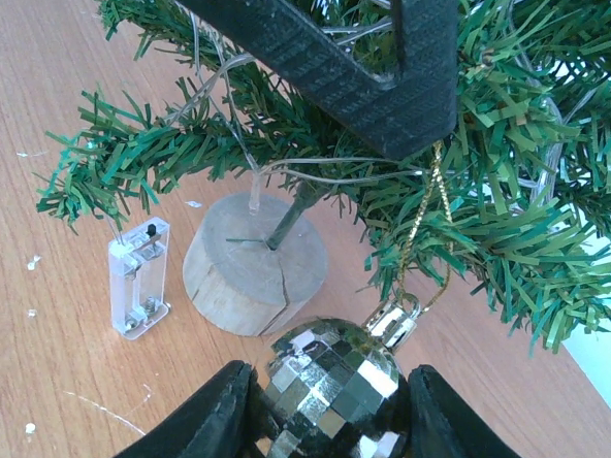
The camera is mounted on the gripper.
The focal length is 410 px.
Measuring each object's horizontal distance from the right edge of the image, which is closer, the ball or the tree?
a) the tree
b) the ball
a) the tree
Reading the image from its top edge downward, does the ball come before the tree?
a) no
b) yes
a) no
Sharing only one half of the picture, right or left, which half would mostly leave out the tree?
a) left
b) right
a) left
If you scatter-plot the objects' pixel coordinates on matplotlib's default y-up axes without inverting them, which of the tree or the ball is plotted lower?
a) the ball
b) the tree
b) the tree
